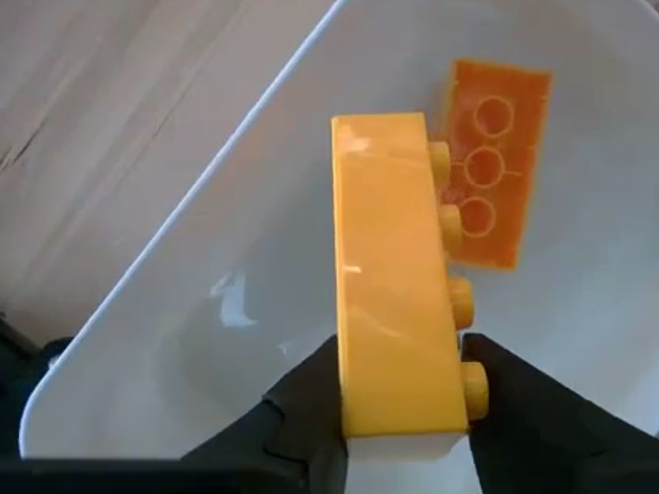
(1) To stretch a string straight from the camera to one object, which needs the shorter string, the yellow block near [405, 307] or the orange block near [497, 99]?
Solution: the yellow block
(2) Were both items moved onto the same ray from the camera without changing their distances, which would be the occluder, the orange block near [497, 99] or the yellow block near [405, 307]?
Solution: the yellow block
